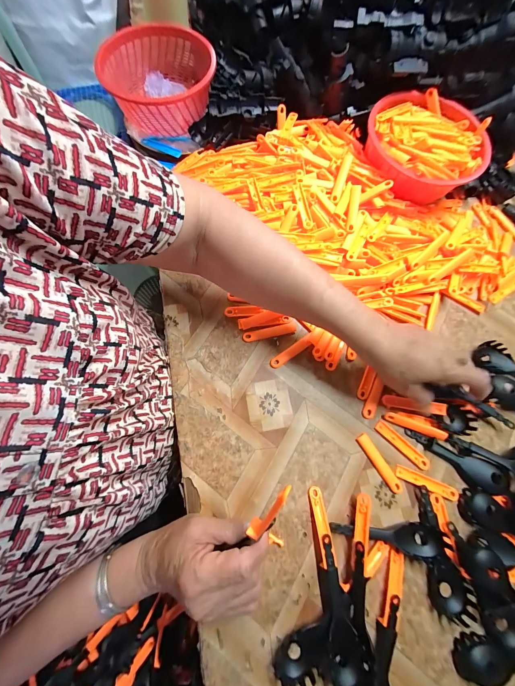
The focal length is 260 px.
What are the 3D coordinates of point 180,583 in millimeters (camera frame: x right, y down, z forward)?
(-67, 206, 225)

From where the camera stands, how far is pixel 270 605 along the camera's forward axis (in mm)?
285

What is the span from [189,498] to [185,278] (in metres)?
0.292

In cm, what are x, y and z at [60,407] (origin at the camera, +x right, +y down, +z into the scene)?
(-13.9, 4.5, 18.0)

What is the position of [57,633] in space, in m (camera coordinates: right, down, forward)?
(-0.193, 0.279, 0.248)

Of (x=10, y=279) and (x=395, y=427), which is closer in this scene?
(x=10, y=279)

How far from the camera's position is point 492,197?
18.75 inches

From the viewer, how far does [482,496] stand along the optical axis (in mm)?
325

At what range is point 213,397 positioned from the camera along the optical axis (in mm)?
341

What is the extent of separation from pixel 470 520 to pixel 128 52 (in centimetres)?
86.8

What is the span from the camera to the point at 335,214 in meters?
0.393

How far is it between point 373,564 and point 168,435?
0.277m

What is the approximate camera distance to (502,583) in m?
0.298

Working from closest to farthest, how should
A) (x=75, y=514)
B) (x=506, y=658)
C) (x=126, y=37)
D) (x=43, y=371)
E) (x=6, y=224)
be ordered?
1. (x=6, y=224)
2. (x=43, y=371)
3. (x=75, y=514)
4. (x=506, y=658)
5. (x=126, y=37)

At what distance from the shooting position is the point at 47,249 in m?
0.165

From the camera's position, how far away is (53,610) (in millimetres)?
247

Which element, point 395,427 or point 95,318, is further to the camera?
point 395,427

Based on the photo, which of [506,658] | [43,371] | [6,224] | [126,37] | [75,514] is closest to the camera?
[6,224]

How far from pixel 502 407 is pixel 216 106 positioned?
63.7cm

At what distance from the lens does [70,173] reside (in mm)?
157

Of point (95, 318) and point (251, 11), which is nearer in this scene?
point (95, 318)

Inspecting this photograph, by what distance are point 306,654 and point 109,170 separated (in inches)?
18.51

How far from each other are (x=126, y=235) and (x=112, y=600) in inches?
13.79
